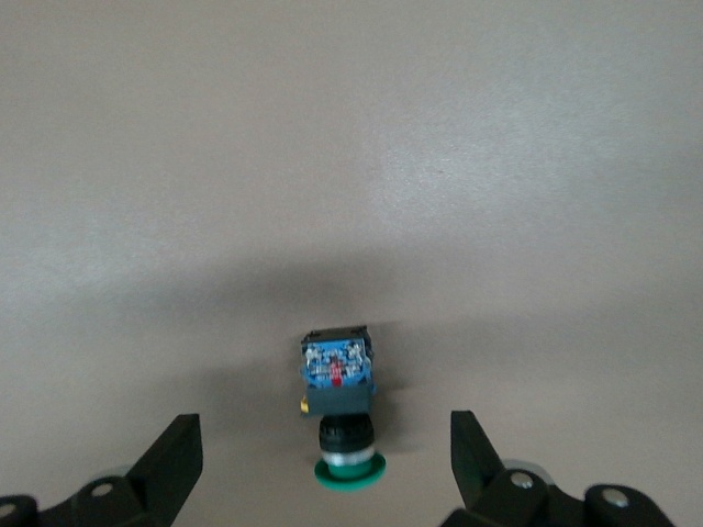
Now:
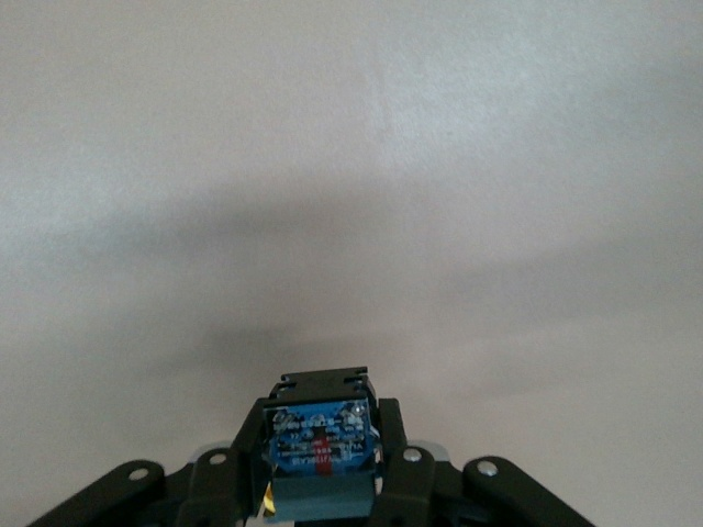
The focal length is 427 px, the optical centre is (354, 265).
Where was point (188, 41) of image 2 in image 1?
[187, 81]
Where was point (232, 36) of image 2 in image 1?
[229, 77]
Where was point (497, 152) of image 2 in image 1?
[489, 191]
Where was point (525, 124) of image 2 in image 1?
[518, 164]
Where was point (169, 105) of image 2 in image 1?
[165, 141]
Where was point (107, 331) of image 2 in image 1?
[85, 364]
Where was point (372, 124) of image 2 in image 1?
[362, 162]
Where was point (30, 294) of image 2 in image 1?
[13, 323]
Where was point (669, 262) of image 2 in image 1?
[683, 313]
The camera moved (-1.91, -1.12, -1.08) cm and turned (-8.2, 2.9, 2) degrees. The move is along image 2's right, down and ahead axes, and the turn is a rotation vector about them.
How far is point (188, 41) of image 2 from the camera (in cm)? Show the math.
In image 1: (187, 81)
Lens distortion: small
With the camera's turn undone = (187, 81) rotated by (8.2, -2.9, -2) degrees = (139, 5)
Parallax in x = 139 - 188 = -49 px
Pixels from centre = 139 - 354 = -215 px
Depth = (focal length * move right - pixels from centre * move ahead) / parallax = (427 * (-1.91) - (-215) * (-1.08)) / (-49) = (-815.57 - 232.2) / (-49) = -1047.77 / (-49) = 21.4 cm
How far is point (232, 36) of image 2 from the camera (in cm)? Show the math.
In image 1: (229, 77)
Lens distortion: small
With the camera's turn undone = (229, 77) rotated by (8.2, -2.9, -2) degrees = (186, 0)
Parallax in x = 186 - 232 = -46 px
Pixels from centre = 186 - 354 = -168 px
Depth = (focal length * move right - pixels from centre * move ahead) / parallax = (427 * (-1.91) - (-168) * (-1.08)) / (-46) = (-815.57 - 181.44) / (-46) = -997.01 / (-46) = 21.7 cm
